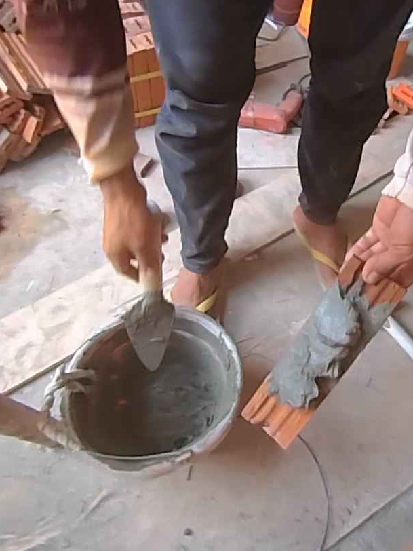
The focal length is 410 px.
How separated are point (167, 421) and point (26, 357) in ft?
0.961

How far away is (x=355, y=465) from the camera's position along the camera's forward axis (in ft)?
2.309

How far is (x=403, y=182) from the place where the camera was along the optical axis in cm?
36.5

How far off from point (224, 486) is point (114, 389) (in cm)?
24.0

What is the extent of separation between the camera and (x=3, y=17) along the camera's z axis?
1046 millimetres

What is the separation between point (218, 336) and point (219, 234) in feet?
0.714

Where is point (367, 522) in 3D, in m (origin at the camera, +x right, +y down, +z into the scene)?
(0.257, 0.389, 0.662)

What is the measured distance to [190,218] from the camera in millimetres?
725

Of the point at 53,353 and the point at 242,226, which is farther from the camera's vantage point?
the point at 242,226

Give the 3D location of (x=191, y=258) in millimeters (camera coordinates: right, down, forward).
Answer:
(-26, -34, 783)

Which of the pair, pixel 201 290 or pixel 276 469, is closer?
pixel 276 469

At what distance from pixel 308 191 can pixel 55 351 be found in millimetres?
589

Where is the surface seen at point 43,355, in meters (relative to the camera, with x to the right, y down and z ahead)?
(-0.307, 0.148, 0.822)

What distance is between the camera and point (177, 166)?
65.0cm

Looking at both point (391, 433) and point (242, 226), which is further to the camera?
point (242, 226)

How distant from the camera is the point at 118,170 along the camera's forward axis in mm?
470

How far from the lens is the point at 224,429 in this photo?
587 millimetres

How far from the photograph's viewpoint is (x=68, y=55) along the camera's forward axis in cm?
38.9

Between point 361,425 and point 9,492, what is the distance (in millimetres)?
603

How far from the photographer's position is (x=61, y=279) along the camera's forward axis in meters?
0.911

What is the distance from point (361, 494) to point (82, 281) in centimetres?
65.4

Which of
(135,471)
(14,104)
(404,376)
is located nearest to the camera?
(135,471)

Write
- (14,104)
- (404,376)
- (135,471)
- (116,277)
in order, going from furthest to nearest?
(14,104) > (116,277) > (404,376) > (135,471)
